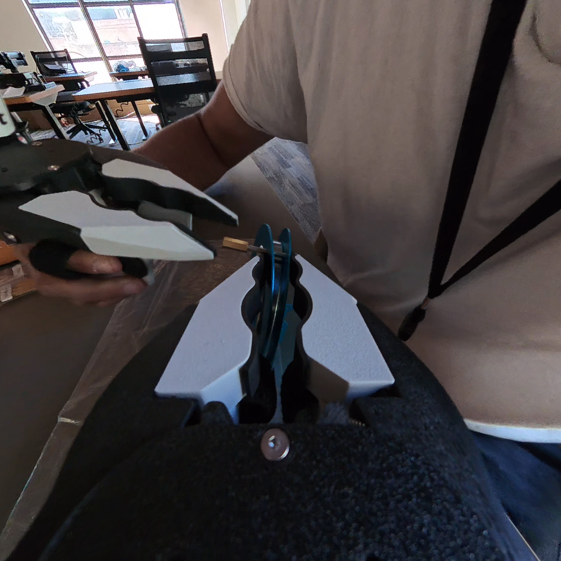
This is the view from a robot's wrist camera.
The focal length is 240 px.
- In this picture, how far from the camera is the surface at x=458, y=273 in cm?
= 18.1
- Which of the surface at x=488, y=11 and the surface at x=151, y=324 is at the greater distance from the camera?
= surface at x=151, y=324
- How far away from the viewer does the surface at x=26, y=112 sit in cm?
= 311.4
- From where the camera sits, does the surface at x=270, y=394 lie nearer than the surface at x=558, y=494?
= yes
